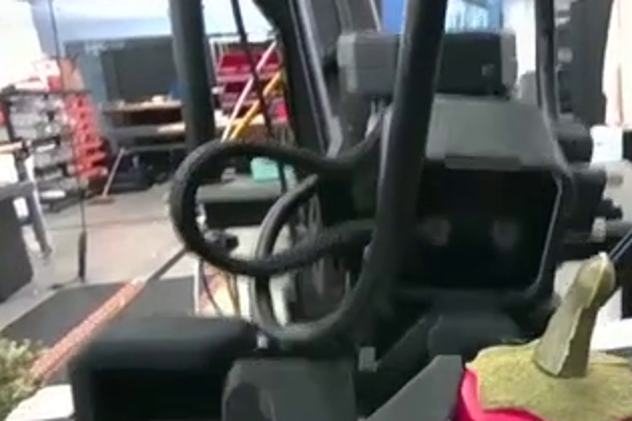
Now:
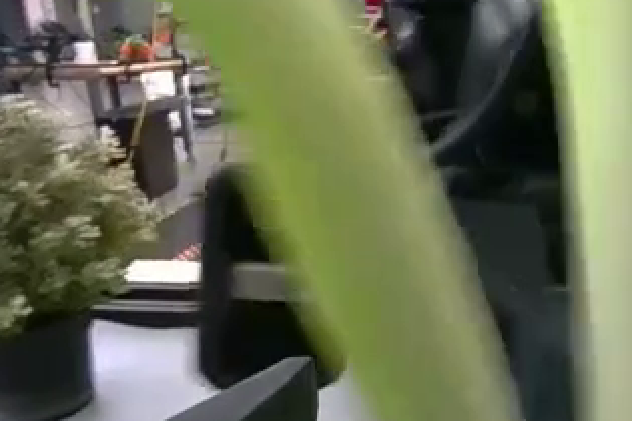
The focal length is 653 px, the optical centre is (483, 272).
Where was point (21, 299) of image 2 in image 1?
out of view
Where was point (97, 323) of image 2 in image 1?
out of view
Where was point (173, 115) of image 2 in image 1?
[18, 202]
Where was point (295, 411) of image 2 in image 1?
on the gripper
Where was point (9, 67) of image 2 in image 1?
out of view
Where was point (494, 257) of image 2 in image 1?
out of view
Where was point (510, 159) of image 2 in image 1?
moved
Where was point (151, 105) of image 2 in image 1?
out of view
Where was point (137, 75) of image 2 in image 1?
out of view
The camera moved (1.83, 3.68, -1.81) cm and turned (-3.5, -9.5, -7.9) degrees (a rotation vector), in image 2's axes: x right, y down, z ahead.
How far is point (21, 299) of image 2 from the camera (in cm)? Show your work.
Match in image 1: out of view, so can't triangulate
Estimated depth ≈ 37.8 cm
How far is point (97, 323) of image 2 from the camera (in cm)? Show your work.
Match in image 1: out of view, so can't triangulate
Estimated depth ≈ 61.1 cm
